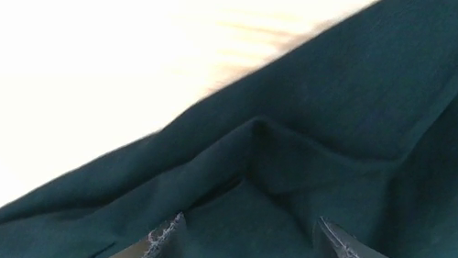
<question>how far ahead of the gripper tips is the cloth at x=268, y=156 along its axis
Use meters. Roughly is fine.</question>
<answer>Moving straight along its axis, the tool tip reaches the level of the cloth at x=268, y=156 after 0.02m.</answer>
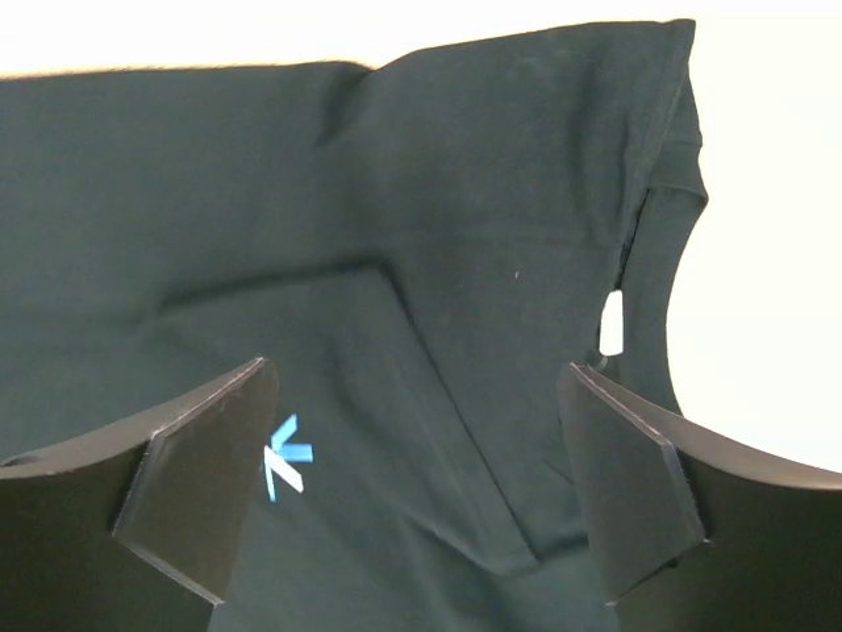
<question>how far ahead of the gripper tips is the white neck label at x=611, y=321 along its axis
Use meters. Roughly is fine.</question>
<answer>Moving straight along its axis, the tool tip reaches the level of the white neck label at x=611, y=321 after 0.09m.</answer>
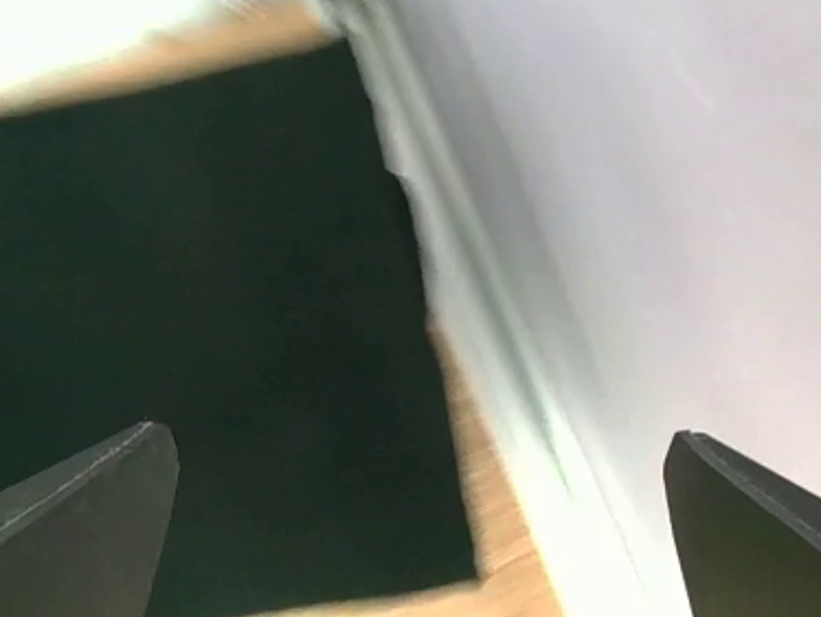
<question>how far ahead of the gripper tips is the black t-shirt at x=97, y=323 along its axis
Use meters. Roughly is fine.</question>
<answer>Moving straight along its axis, the tool tip reaches the level of the black t-shirt at x=97, y=323 after 0.15m.</answer>
